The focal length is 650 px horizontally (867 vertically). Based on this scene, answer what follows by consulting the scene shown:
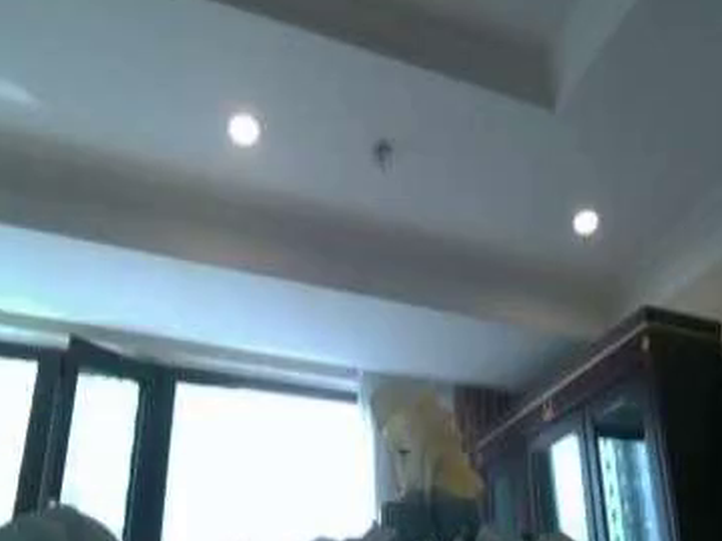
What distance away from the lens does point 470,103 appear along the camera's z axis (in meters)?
2.417

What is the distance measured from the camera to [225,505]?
366.9cm

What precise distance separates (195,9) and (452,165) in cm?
112.9

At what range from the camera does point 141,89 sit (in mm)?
2357

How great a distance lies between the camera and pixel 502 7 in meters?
2.253

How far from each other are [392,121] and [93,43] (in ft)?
3.438

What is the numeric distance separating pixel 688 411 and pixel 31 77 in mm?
2636

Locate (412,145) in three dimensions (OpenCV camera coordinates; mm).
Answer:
(206, -371, 2596)

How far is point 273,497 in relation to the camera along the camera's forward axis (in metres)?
3.790

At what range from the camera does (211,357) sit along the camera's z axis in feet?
12.434

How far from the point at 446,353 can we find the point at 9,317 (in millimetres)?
2292

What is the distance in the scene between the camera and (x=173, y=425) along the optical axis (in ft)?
12.093

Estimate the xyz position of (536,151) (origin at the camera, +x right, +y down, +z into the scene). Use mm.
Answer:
(712, -361, 2624)

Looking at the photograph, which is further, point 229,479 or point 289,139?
point 229,479

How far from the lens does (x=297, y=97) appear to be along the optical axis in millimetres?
2391

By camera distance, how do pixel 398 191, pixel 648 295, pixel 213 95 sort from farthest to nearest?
pixel 648 295
pixel 398 191
pixel 213 95

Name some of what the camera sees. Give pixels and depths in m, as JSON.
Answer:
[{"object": "dark cabinet", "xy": [618, 453], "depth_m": 2.738}]

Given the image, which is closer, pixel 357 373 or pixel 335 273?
pixel 335 273
